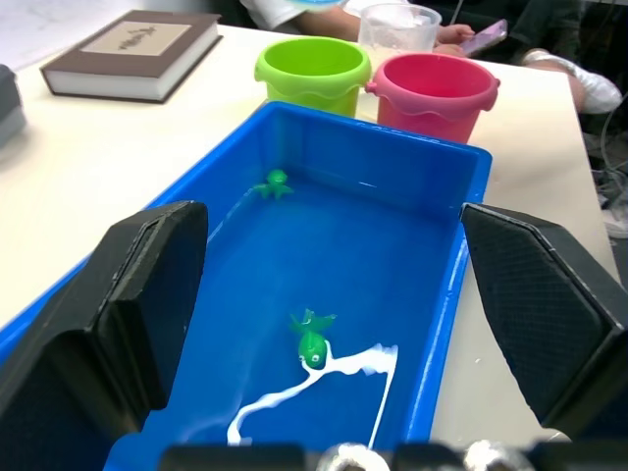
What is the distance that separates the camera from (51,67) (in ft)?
1.695

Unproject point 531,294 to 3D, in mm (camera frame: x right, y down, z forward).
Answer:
(40, 11, 70)

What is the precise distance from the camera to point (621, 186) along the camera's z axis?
121.2cm

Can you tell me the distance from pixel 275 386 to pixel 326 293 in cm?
7.2

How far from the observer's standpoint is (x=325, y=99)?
0.347 metres

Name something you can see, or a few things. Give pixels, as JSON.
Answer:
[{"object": "clear cup", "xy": [398, 24]}]

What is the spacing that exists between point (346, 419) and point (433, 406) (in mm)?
77

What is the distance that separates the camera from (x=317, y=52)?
42.5cm

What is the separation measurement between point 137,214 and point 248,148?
0.812 feet

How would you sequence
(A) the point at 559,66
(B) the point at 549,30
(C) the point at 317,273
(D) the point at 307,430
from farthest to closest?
(B) the point at 549,30
(A) the point at 559,66
(C) the point at 317,273
(D) the point at 307,430

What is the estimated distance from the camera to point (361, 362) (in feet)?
0.761

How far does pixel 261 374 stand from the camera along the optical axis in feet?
0.747

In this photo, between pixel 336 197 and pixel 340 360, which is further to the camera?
pixel 336 197

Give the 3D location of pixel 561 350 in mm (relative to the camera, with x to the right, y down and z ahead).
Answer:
(42, 20, 64)

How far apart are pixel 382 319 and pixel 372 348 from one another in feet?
0.075

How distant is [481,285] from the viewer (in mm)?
90

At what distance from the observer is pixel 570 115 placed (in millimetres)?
495

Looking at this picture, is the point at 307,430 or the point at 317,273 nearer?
the point at 307,430
